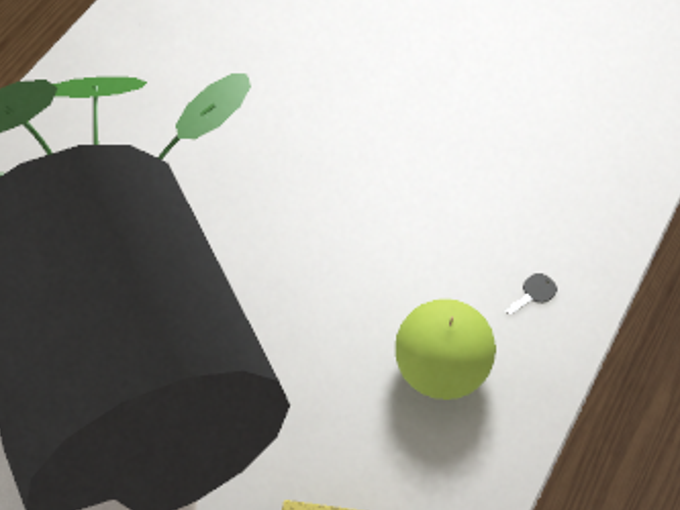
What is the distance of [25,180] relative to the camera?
38.6 centimetres

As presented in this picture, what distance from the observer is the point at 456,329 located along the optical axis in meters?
1.050

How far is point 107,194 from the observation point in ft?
1.265

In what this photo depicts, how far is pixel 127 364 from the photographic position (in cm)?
35.3

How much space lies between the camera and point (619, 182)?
124.2 cm

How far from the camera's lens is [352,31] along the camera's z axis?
133.9cm

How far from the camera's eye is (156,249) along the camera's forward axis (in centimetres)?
37.9

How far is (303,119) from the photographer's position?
126.8cm

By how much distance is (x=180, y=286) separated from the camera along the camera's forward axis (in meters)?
0.374
